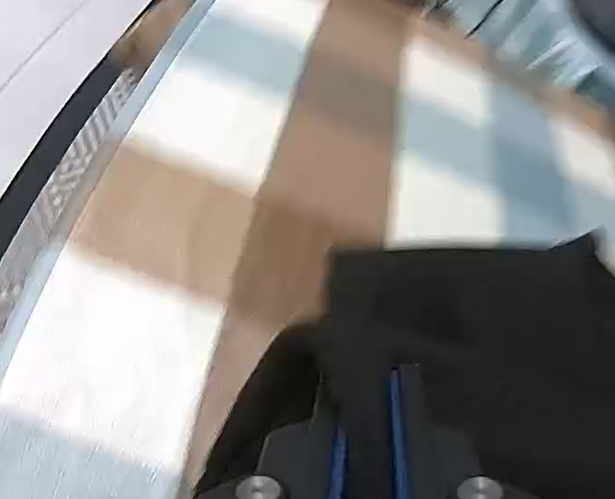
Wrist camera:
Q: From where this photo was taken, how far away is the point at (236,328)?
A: Roughly 23.8 cm.
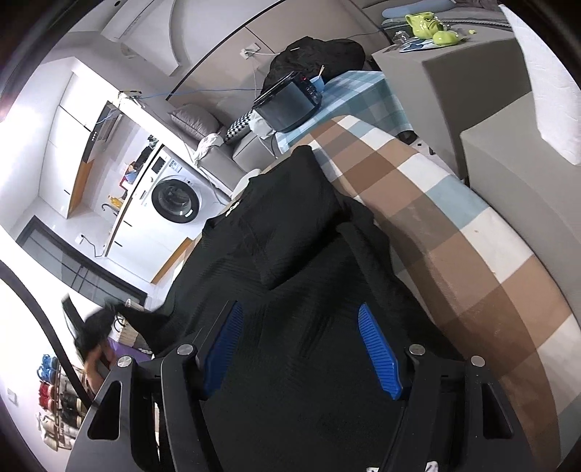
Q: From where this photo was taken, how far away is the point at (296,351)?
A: Roughly 21.9 cm.
